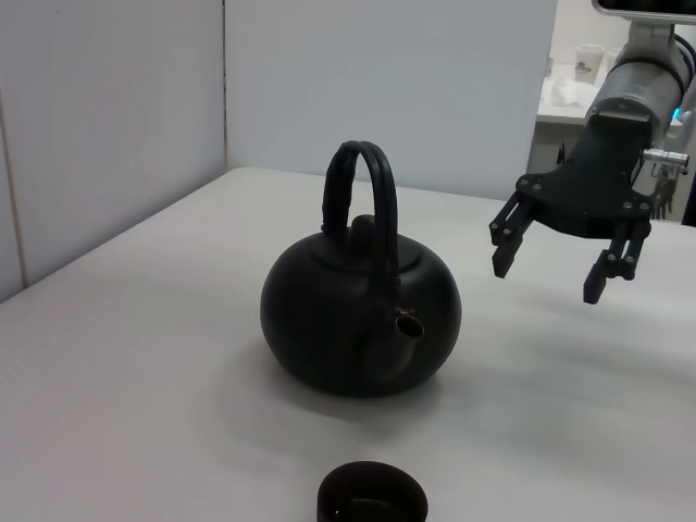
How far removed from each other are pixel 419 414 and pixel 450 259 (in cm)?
26.0

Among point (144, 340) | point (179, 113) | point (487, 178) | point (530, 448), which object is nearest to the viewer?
point (530, 448)

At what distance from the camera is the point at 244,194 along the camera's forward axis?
2.641ft

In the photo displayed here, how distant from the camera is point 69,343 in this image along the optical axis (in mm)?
474

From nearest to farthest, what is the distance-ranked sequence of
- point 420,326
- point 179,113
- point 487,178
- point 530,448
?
1. point 420,326
2. point 530,448
3. point 179,113
4. point 487,178

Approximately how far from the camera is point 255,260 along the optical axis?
625mm

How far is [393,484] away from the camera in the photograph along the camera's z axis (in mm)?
330

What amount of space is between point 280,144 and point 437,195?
22.2 centimetres

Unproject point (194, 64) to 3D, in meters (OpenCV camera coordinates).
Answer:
(-0.170, -0.231, 0.774)

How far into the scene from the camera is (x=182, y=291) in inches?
21.95

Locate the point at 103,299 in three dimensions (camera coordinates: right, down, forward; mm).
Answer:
(-191, 29, 538)

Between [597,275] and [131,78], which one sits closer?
[597,275]

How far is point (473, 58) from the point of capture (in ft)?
2.59

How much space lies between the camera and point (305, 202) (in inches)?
30.96

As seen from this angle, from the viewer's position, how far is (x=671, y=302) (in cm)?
58.6

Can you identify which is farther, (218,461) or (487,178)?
(487,178)

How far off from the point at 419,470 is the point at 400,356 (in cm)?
6.4

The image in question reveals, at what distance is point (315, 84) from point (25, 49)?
399 mm

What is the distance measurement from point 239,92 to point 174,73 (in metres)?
0.14

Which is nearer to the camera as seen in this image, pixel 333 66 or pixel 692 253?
pixel 692 253

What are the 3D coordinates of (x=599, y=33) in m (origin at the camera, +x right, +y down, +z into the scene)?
(0.792, -0.706, 2.047)

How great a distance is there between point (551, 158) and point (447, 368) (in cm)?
137.3

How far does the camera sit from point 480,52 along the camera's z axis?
785 mm
